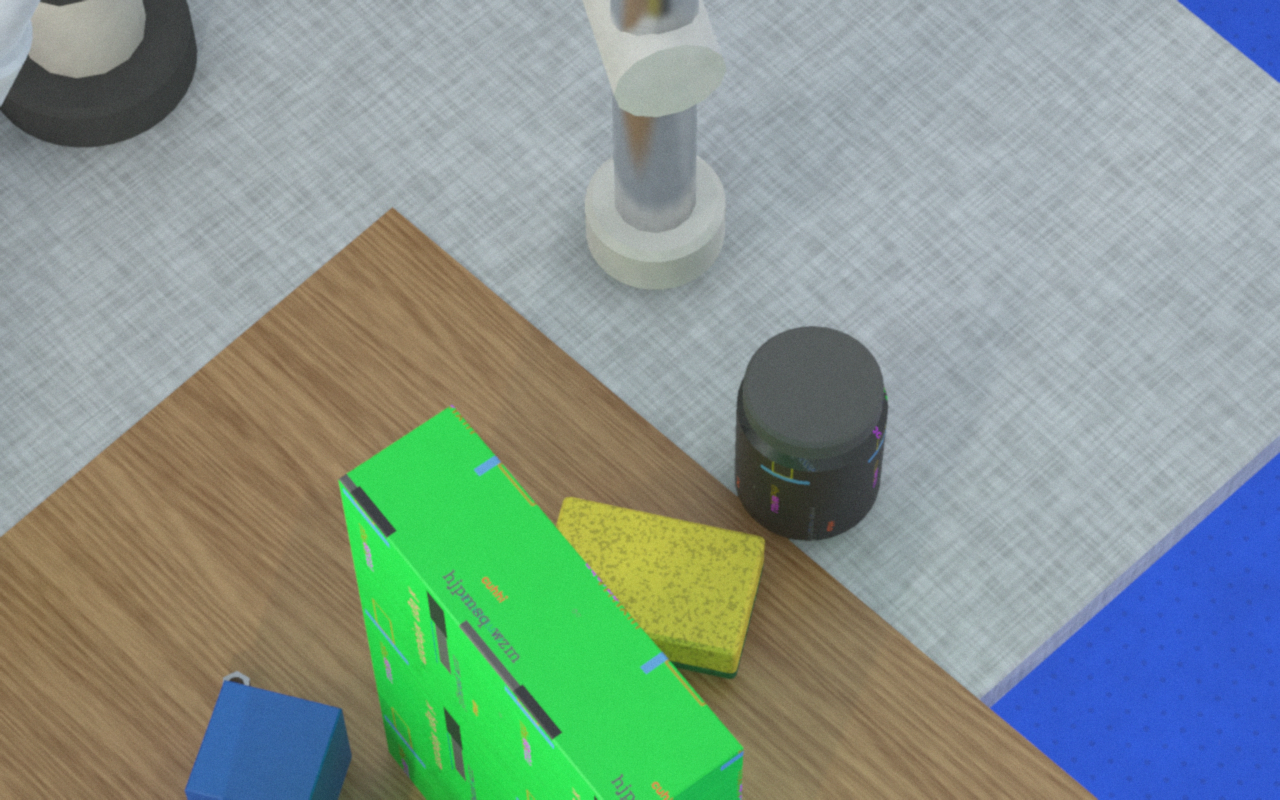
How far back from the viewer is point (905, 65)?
1818mm

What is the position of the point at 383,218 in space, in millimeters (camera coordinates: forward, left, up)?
(1771, 135, 96)

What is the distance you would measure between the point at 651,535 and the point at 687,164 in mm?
190

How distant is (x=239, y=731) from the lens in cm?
156.3

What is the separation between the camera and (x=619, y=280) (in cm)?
174.7

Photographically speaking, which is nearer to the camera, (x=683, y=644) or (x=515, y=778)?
(x=515, y=778)

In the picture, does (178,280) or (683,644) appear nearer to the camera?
(683,644)

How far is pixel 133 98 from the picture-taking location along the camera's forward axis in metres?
1.772

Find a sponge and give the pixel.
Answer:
(673,579)

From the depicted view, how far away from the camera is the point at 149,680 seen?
64.57 inches

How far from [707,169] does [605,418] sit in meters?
0.143

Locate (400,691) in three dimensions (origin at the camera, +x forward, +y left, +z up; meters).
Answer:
(1.514, 0.108, -0.131)

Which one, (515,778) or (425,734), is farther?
(425,734)

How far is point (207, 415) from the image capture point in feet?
5.621

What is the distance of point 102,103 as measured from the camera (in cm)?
176.8

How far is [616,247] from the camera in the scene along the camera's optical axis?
67.86 inches

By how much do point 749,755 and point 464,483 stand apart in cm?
30.4

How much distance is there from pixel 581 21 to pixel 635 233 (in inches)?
6.54
